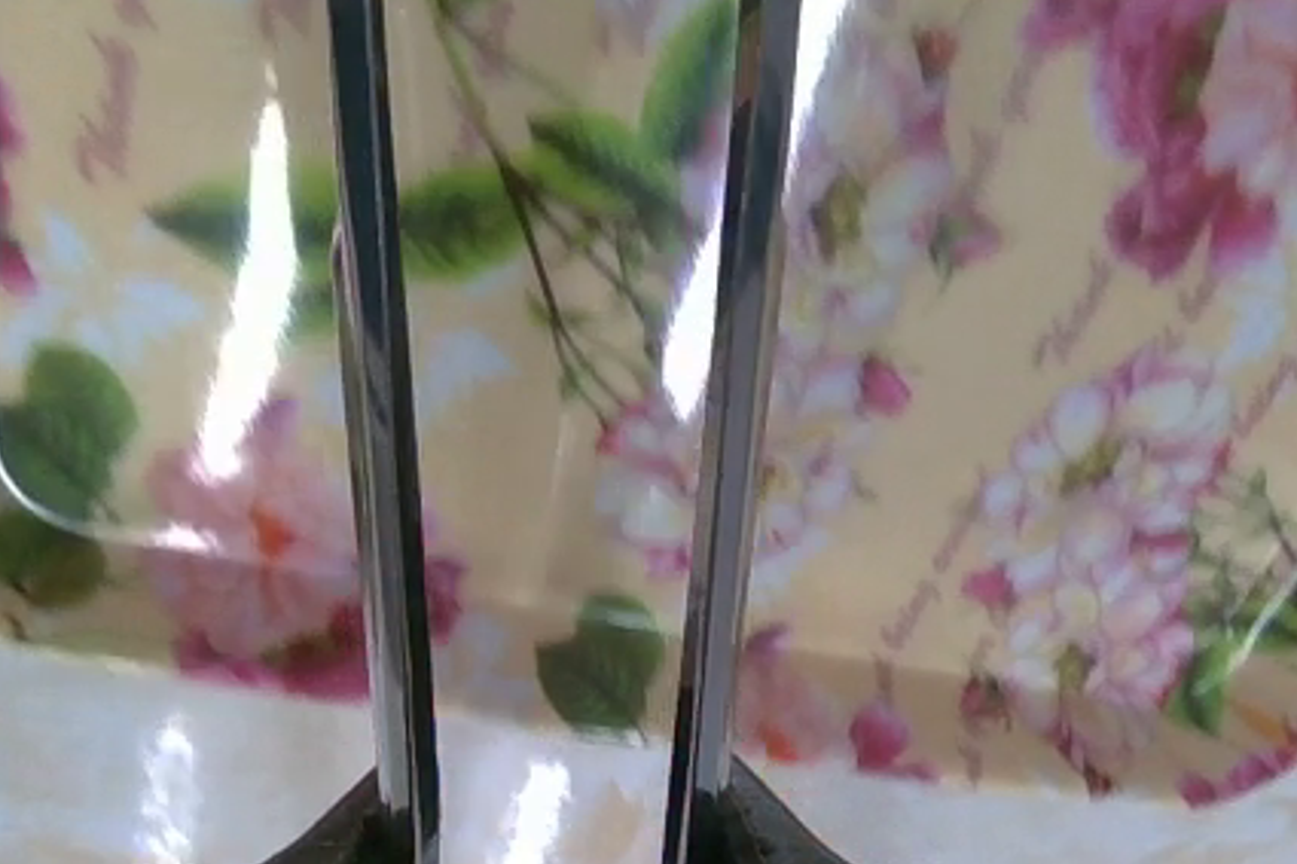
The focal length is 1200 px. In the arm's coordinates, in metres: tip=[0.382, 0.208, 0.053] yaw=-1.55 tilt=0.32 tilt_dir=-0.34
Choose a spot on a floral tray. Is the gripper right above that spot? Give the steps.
Floral tray: pixel (1176, 343)
Where the gripper would land: (546, 653)
Offset right in the picture ≈ 0.085 m
Offset up in the picture ≈ 0.042 m
Picture right, in the arm's axes = (cos(yaw), sin(yaw)) = (cos(-1.55), sin(-1.55)) = (0.021, -1.000)
Picture up, in the arm's axes = (-sin(yaw), cos(yaw)) = (1.000, 0.021)
Move = offset right × picture right + offset up × picture up = 0.085 × (0.021, -1.000) + 0.042 × (1.000, 0.021) = (0.044, -0.084) m
Target = tip + move = (0.382, 0.208) + (0.044, -0.084) = (0.426, 0.124) m
Length of the move = √(0.044² + (-0.084)²) = 0.095 m
Lined up (within 0.02 m)? 0.095 ≥ 0.02, so no
